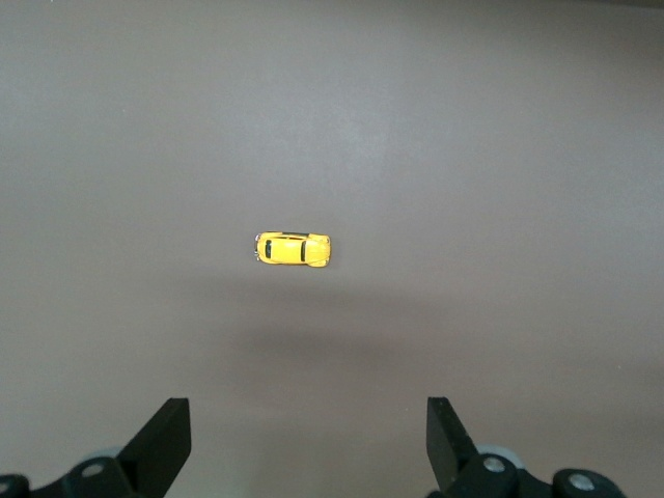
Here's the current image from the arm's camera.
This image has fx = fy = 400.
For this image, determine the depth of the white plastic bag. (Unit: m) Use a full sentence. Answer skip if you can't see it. skip
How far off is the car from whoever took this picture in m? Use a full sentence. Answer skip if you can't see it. The camera sees the car at a depth of 0.564 metres.
